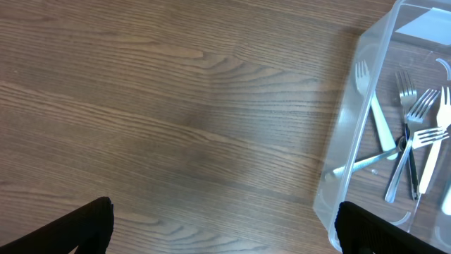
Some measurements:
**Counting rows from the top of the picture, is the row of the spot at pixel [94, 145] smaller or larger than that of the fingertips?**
smaller

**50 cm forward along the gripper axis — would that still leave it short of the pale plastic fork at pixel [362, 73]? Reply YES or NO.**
NO

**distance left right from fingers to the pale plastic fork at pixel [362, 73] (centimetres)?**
18.4 cm to the right

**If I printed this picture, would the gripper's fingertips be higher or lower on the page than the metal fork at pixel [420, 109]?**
lower

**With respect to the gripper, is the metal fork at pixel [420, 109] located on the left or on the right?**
right

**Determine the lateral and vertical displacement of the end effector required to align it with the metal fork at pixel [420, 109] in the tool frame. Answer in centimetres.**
30.9 cm to the right / 6.0 cm down

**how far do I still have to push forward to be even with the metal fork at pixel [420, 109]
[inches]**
10.5 in

